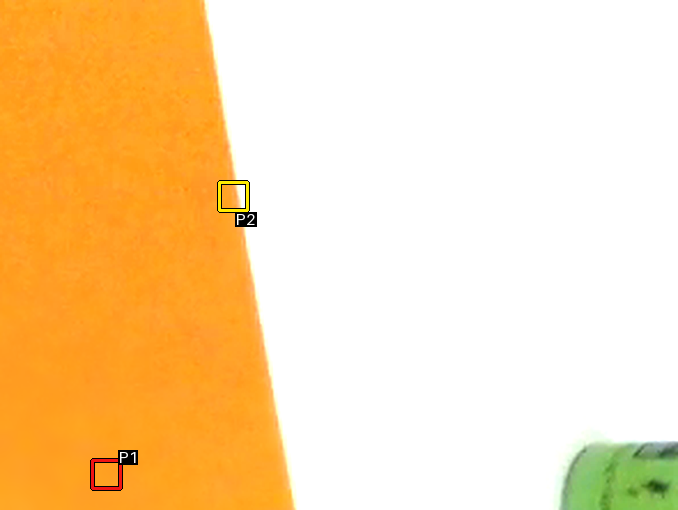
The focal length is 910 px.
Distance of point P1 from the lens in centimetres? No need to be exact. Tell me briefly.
The camera sees point P1 at a depth of 20 cm.
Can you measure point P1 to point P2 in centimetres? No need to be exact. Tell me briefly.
As the crow flies, point P1 to point P2 is 8 cm.
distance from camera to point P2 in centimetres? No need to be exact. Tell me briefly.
The depth of point P2 is 24 cm.
